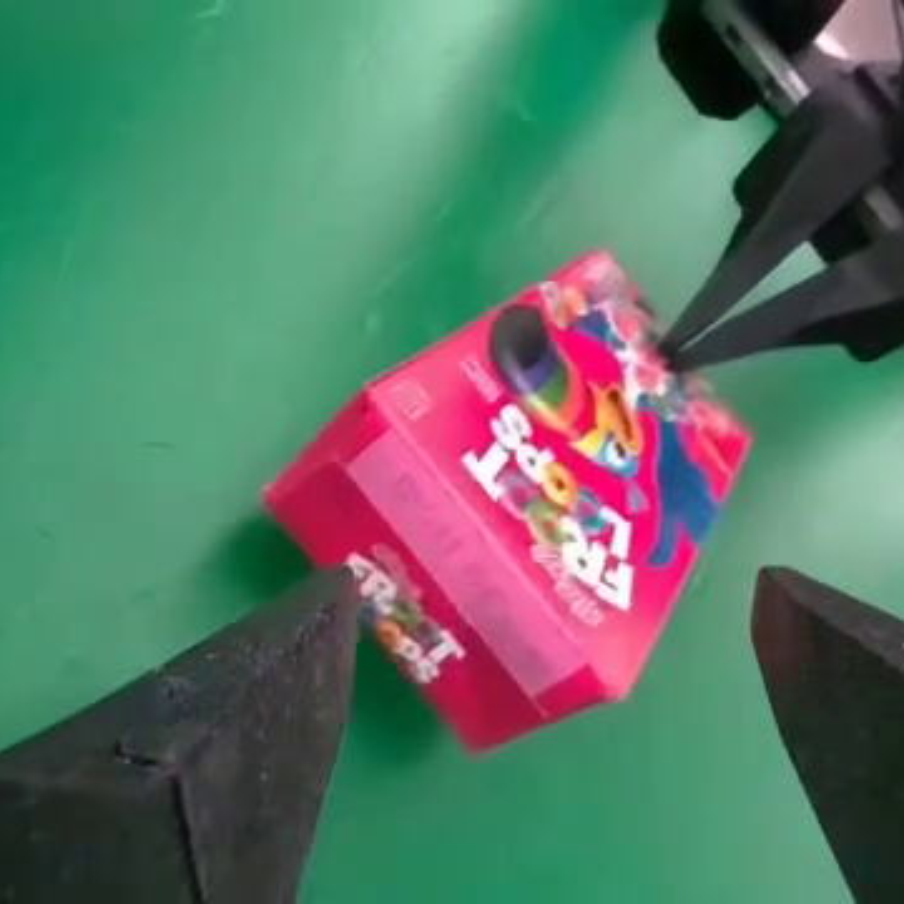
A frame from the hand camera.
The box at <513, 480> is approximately 7.1 cm in width.
